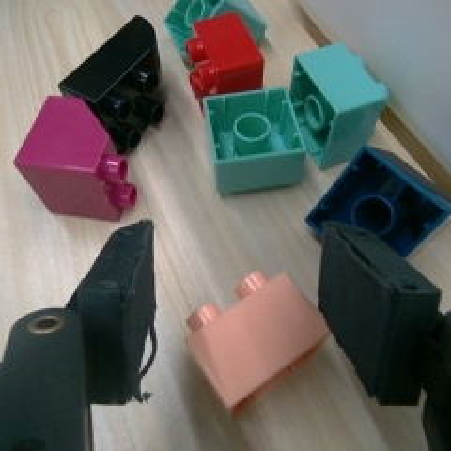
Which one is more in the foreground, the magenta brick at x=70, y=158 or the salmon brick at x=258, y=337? salmon brick
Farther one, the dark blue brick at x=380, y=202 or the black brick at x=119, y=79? black brick
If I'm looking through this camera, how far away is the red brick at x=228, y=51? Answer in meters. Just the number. 0.151
